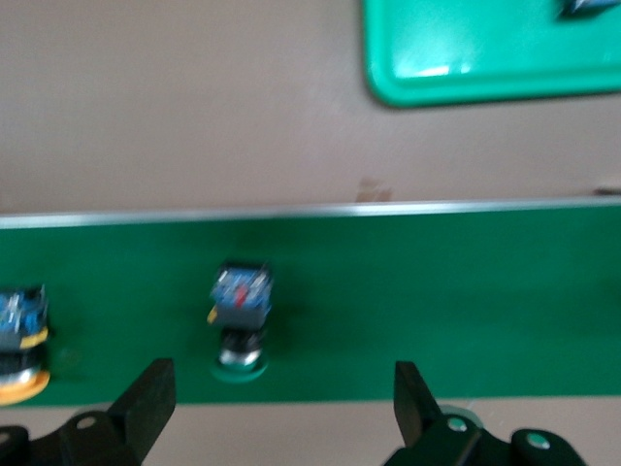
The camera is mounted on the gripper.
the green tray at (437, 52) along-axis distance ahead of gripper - 15.5 cm
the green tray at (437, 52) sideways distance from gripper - 11.1 cm to the right
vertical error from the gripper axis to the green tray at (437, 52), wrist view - 18.8 cm up
